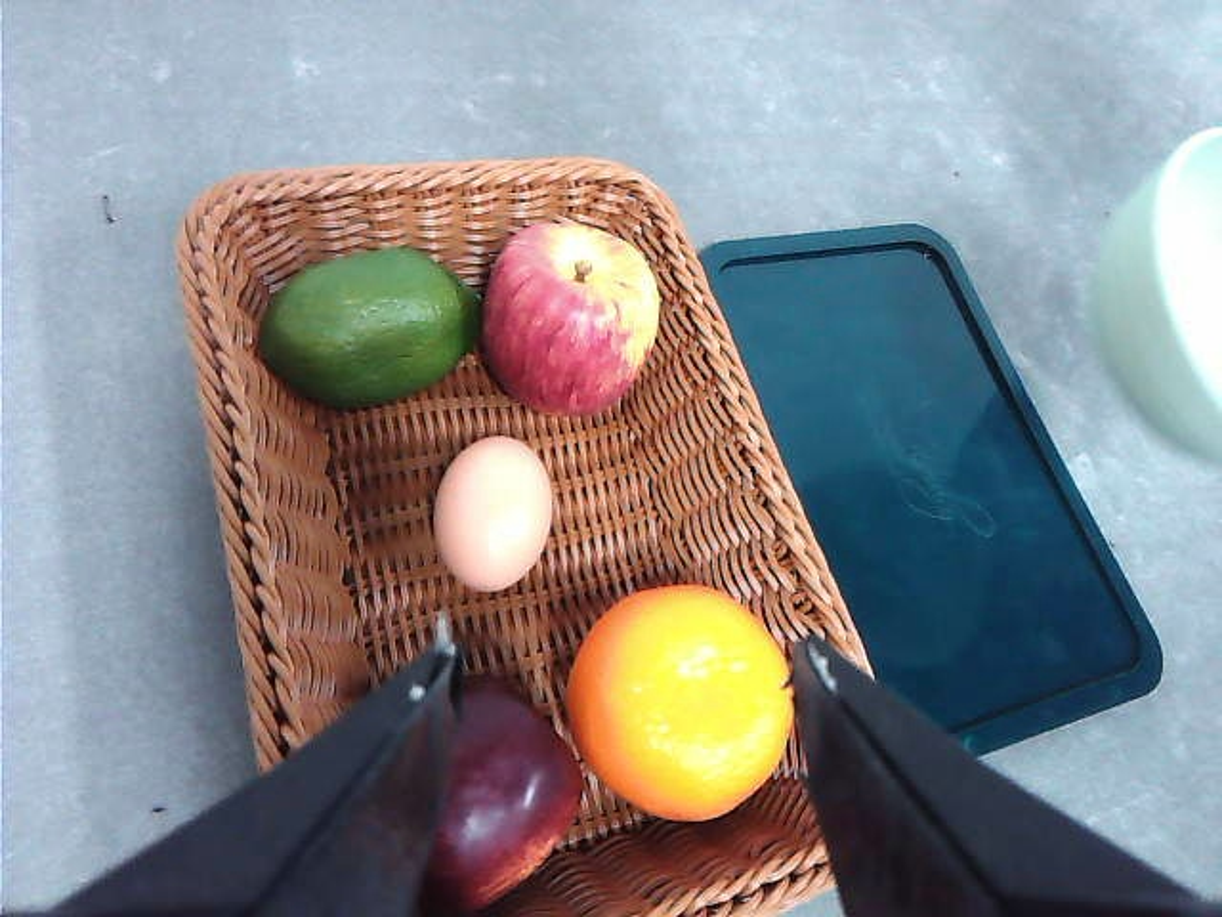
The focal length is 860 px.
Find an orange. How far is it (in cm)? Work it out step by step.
Location: (680, 705)
Edge pixels: (600, 619), (762, 782)
Size in the image = √((762 − 600)² + (782 − 619)²) = 230 px
Physical size ≈ 7.5 cm
Distance from the camera = focal length × physical size / size in the image = 860 × 7.5 / 230 = 28.0 cm
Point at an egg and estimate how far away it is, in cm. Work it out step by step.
Location: (493, 495)
Edge pixels: (492, 438), (492, 591)
Size in the image = 591 − 438 = 153 px
Physical size ≈ 5.8 cm
Distance from the camera = focal length × physical size / size in the image = 860 × 5.8 / 153 = 32.6 cm
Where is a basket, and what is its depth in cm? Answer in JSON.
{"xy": [673, 482], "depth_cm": 37.0}
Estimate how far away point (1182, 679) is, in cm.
41.9
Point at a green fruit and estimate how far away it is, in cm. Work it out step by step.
Location: (367, 325)
Edge pixels: (263, 354), (477, 300)
Size in the image = √((477 − 263)² + (354 − 300)²) = 221 px
Physical size ≈ 8.3 cm
Distance from the camera = focal length × physical size / size in the image = 860 × 8.3 / 221 = 32.3 cm
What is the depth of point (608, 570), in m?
0.359
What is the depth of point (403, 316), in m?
0.324
